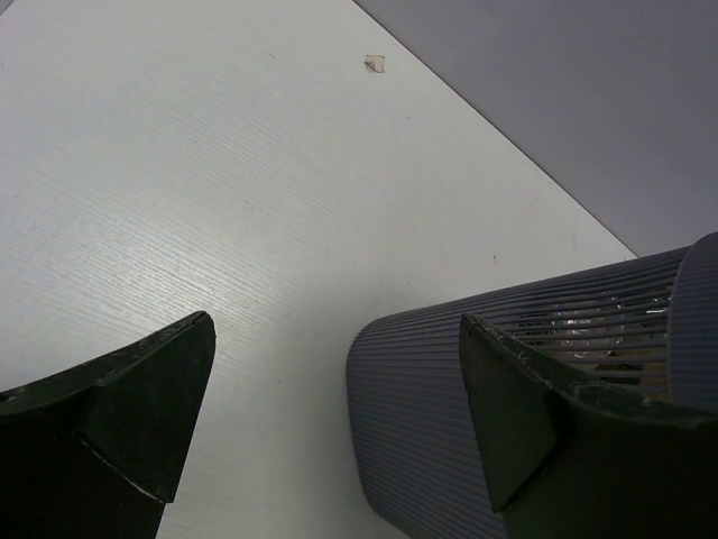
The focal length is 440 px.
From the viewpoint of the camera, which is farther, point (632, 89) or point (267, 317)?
point (632, 89)

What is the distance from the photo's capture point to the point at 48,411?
0.229 feet

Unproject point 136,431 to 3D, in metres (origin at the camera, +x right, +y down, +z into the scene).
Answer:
(-0.048, 0.035, 0.097)

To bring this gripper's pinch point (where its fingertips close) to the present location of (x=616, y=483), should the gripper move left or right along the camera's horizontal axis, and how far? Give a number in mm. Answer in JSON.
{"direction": "right", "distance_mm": 43}

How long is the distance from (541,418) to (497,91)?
525 millimetres

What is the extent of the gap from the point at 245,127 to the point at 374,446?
0.985 feet

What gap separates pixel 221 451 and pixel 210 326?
236 mm

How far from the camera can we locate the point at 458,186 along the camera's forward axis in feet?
1.720

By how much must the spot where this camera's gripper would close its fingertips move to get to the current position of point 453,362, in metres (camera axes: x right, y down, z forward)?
(0.072, 0.041, 0.136)

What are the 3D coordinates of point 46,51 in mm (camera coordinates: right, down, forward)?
(-226, -165, 324)

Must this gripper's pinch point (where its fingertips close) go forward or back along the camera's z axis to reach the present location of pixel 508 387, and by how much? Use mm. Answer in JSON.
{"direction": "back", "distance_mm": 49}

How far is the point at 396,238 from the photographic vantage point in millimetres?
464

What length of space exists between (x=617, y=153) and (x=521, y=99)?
0.145m

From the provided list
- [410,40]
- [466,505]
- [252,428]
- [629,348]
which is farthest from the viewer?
[410,40]

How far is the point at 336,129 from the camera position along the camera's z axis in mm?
447

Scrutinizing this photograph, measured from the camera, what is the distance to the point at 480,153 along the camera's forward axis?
1.817ft

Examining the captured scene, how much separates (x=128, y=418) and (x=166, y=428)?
20 millimetres

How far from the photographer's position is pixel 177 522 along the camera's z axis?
31.9 cm

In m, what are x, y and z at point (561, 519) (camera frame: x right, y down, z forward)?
(0.038, 0.044, 0.078)

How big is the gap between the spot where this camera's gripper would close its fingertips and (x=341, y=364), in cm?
26.8

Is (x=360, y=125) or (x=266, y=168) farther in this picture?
(x=360, y=125)

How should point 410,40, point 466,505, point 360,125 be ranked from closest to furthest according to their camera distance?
1. point 466,505
2. point 360,125
3. point 410,40

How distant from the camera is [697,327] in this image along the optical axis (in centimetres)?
16.2

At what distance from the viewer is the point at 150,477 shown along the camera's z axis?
104mm

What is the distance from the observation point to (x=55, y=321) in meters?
0.301

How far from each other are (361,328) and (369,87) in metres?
0.261

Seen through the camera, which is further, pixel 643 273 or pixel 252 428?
pixel 252 428
